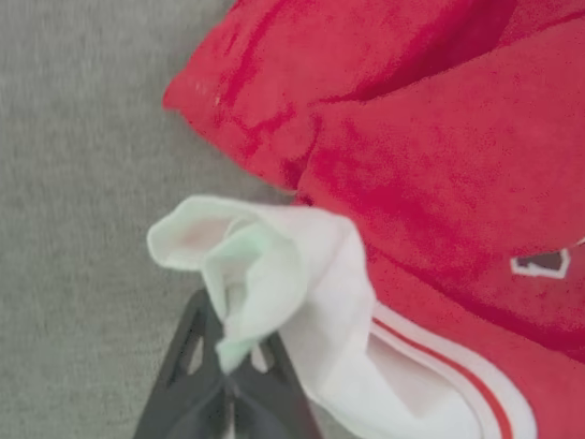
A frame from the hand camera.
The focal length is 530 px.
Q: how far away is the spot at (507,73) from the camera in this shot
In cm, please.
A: I'd estimate 15.8 cm.
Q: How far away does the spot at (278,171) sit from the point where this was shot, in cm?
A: About 17.6 cm from the camera.
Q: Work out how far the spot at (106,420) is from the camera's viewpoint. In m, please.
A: The camera is 0.169 m from the spot at (106,420).
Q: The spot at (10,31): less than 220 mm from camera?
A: Yes.
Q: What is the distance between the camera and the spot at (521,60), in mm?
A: That's 158 mm.
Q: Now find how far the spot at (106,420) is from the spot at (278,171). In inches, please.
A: roughly 4.0 in
